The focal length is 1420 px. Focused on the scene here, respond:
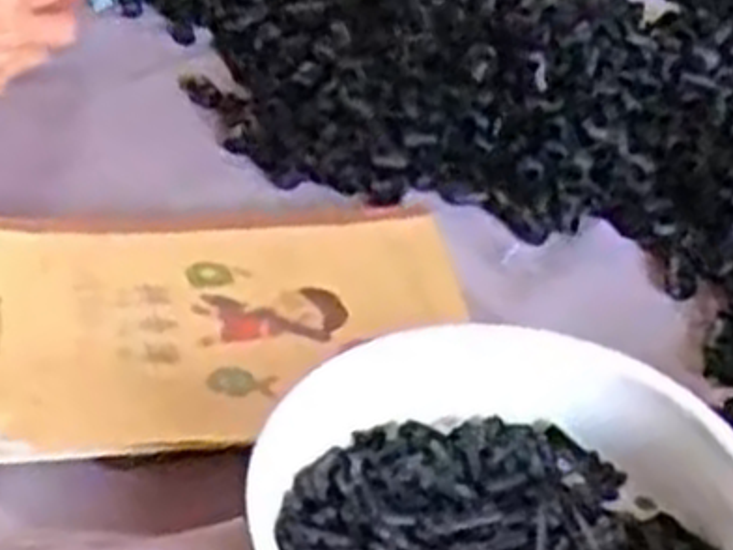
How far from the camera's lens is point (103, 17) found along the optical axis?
776 mm

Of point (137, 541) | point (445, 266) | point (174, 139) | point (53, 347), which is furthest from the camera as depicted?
point (174, 139)

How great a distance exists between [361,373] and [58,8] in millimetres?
333

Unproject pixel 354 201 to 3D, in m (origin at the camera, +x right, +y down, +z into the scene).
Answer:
(-0.006, -0.035, 0.669)

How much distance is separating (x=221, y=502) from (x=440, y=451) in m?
0.08

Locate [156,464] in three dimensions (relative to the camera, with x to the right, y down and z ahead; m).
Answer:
(-0.078, 0.070, 0.523)

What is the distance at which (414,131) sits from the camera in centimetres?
68.8

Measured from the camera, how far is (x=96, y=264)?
60.2 cm

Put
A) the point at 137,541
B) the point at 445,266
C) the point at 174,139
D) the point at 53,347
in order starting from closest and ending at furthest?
1. the point at 137,541
2. the point at 53,347
3. the point at 445,266
4. the point at 174,139

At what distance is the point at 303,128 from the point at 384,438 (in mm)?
222

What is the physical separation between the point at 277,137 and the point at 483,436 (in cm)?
22.6

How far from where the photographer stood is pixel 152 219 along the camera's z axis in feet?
2.09

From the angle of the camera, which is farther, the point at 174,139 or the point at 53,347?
the point at 174,139

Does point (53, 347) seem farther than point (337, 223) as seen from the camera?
No

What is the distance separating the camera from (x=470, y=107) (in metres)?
0.69

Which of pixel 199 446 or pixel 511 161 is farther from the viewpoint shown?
pixel 511 161

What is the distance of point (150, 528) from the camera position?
49.7 cm

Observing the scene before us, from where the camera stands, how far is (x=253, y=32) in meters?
0.75

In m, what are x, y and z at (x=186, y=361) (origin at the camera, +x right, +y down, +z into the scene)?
(-0.071, 0.034, 0.557)

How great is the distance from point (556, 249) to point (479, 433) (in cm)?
15.3

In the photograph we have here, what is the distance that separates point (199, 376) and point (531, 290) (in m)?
0.16

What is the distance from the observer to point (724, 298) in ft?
2.03

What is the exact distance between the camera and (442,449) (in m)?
0.51
